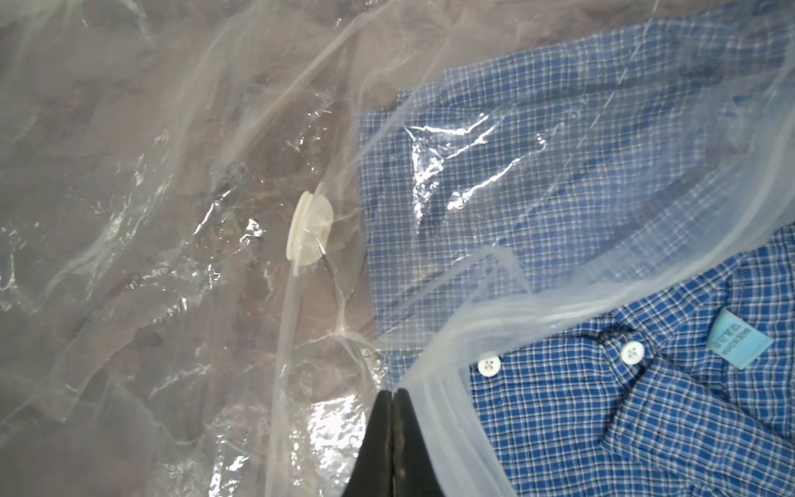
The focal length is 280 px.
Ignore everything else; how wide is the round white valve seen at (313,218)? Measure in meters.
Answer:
0.027 meters
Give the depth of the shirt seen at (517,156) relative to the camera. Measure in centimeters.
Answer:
17.1 centimeters
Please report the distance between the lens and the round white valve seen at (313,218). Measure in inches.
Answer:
7.5 inches
